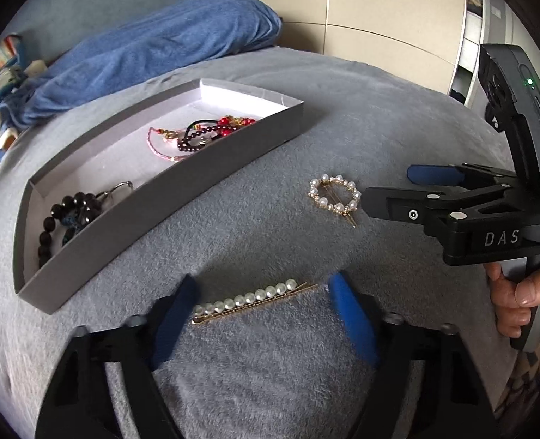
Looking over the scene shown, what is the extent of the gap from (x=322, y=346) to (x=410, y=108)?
0.448 metres

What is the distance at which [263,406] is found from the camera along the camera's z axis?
7.2cm

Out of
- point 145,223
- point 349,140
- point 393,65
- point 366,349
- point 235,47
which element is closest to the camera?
point 366,349

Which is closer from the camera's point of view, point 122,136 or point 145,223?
point 145,223

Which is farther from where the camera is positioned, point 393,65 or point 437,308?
point 393,65

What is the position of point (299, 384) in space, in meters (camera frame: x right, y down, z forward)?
(0.014, 0.076, 0.078)

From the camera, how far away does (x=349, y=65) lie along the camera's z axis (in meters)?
0.540

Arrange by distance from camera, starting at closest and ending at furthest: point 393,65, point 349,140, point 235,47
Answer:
point 349,140, point 235,47, point 393,65

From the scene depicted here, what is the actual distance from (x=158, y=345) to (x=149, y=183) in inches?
3.53

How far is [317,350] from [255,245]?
6.9 cm

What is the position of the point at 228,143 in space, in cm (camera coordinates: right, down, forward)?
(-2.9, -5.5, 14.7)

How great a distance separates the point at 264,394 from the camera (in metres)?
0.076

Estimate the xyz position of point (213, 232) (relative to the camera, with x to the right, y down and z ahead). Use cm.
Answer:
(-3.6, 0.8, 13.5)

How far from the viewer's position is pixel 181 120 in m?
0.242

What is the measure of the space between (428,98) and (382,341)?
2.063 feet

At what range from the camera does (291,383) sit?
0.079 m

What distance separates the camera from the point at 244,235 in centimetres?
13.4

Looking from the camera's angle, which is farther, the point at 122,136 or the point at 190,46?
the point at 190,46

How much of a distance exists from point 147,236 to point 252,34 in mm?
981

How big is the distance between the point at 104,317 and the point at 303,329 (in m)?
0.116

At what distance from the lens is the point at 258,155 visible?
0.183 metres

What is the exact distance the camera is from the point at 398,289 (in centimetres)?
10.7

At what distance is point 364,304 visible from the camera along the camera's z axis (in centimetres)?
8.3
